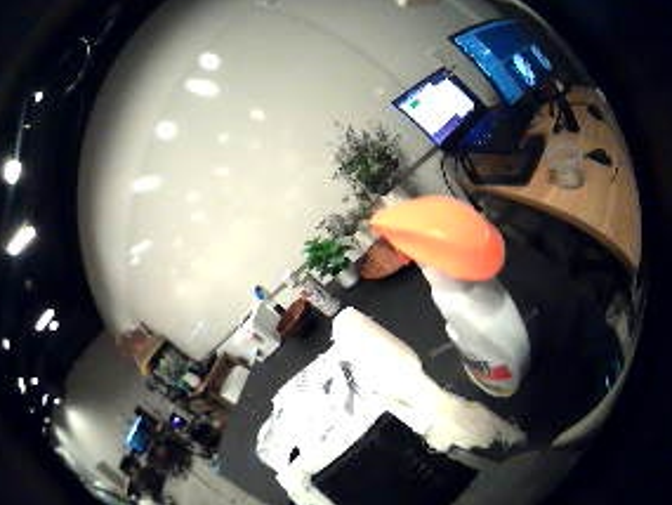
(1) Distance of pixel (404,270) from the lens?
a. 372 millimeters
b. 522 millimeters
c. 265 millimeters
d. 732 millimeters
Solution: b
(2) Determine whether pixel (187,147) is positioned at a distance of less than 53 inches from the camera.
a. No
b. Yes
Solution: b
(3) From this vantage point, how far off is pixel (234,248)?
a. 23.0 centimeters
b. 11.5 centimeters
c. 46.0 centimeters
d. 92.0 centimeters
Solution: d
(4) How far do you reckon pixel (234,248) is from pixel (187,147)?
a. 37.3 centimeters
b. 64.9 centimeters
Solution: b
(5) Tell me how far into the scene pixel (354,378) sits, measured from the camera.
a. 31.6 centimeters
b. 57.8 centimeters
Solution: a
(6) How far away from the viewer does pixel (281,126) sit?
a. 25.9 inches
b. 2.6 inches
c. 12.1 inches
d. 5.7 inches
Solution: a
